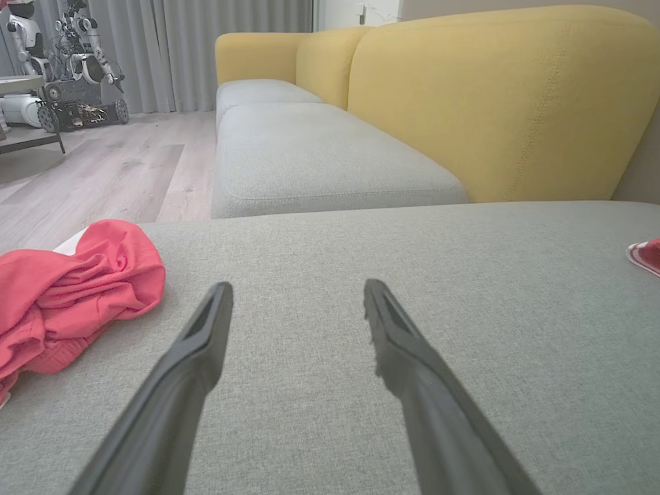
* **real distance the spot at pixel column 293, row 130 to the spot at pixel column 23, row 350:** 908 mm
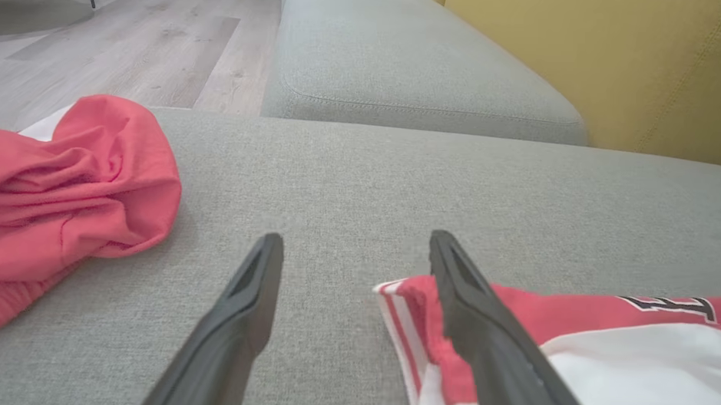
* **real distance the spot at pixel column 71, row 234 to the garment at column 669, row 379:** 297 mm
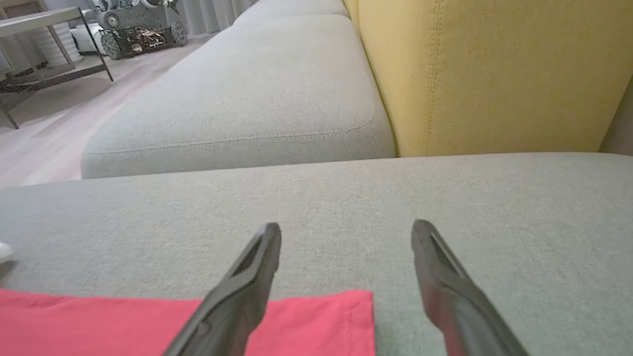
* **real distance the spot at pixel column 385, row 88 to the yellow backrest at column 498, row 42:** 269 mm
